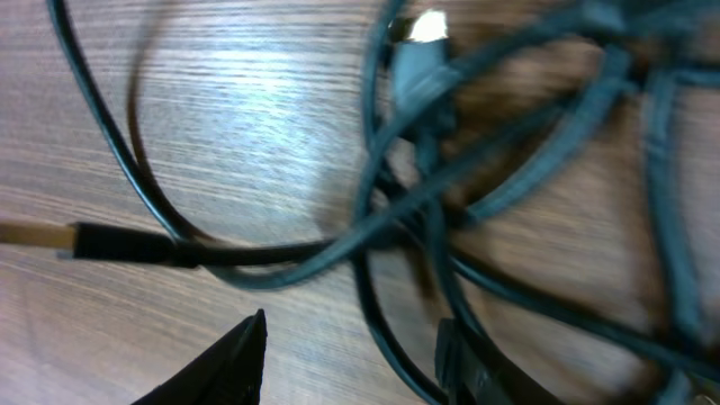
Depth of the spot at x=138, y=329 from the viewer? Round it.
17 centimeters or so.

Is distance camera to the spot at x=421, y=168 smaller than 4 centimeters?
no

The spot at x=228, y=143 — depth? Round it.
Close to 13 centimeters.

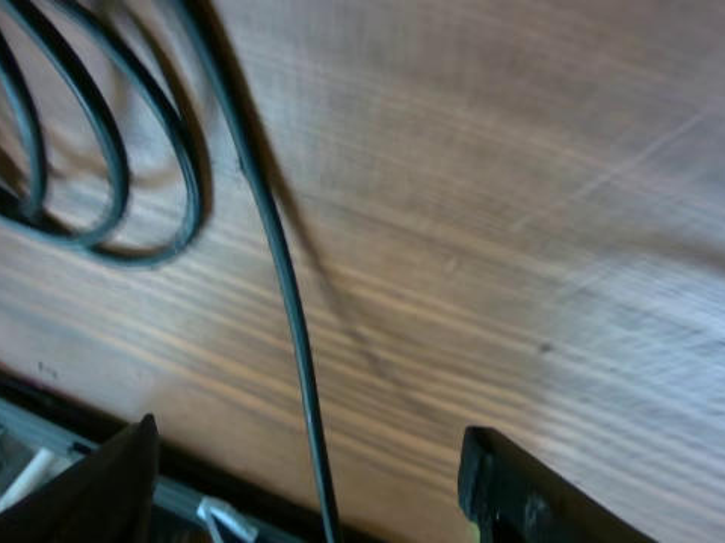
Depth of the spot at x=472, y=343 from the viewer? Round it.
16 centimeters or so.

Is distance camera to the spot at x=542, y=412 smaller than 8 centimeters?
no

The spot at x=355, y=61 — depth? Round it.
Close to 11 centimeters.

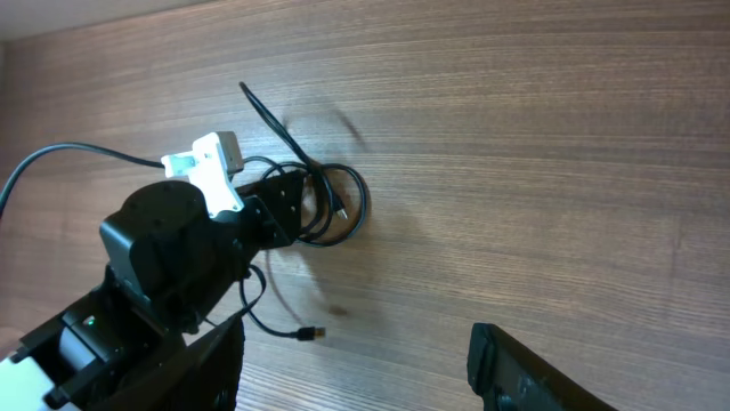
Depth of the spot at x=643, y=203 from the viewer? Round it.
34 centimeters or so.

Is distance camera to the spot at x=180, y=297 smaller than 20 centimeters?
no

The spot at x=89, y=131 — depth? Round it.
Close to 63 centimeters.

